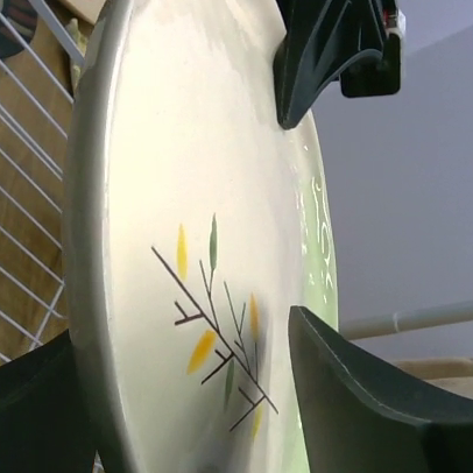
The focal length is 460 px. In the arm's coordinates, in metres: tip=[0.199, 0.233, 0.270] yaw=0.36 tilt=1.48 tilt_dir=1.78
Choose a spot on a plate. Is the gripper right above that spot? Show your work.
Plate: pixel (198, 230)
Where the gripper would land: (200, 316)
Error right in the picture ≈ -0.040 m
Error up in the picture ≈ 0.003 m
Picture right, in the arm's axes = (cos(yaw), sin(yaw)) = (cos(0.36), sin(0.36)) = (0.936, 0.352)
Picture up, in the arm's axes = (-sin(yaw), cos(yaw)) = (-0.352, 0.936)
Move = error right · picture right + error up · picture up = -0.040 · (0.936, 0.352) + 0.003 · (-0.352, 0.936) = (-0.038, -0.011) m
Goal = tip + move = (0.199, 0.233) + (-0.038, -0.011) = (0.161, 0.222) m
Length of the move = √((-0.038)² + (-0.011)²) = 0.040 m
Lined up (within 0.02 m)? 0.040 ≥ 0.02, so no
